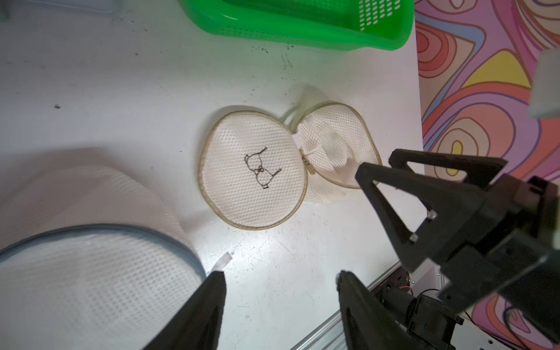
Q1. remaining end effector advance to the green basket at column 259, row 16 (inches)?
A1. Around 6.6 inches.

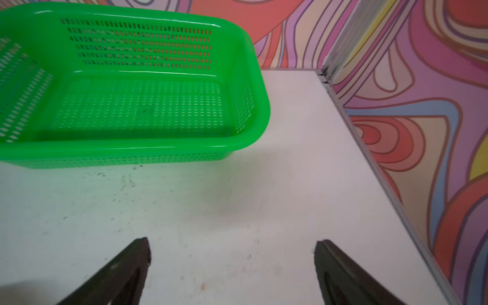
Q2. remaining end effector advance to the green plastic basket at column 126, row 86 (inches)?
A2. Around 11.7 inches.

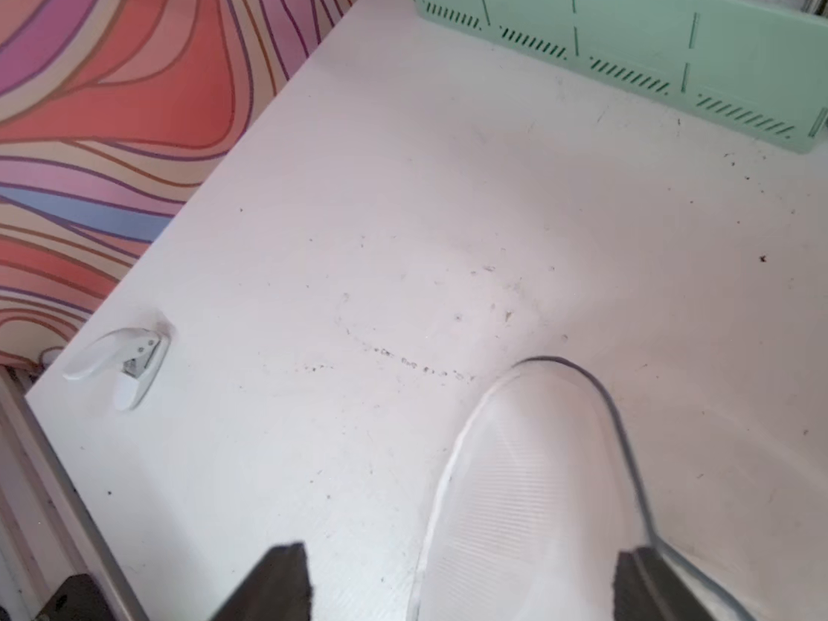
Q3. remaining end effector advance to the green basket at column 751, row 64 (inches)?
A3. Around 9.9 inches.

